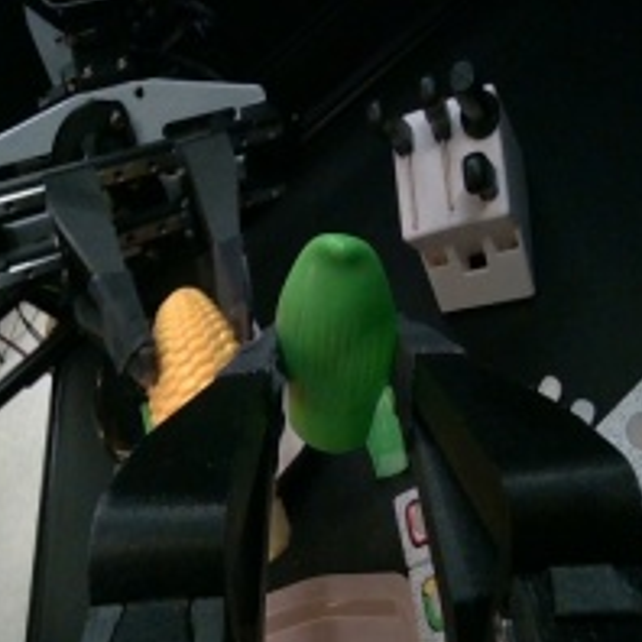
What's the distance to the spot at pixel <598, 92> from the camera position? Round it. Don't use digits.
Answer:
Forty-five centimetres
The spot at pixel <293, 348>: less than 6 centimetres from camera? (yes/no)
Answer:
No
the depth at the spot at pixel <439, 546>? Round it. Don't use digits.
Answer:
Eleven centimetres
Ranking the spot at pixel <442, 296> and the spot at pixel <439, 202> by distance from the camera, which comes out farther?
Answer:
The spot at pixel <442, 296>
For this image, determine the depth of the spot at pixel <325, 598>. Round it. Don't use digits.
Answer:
Thirty-six centimetres
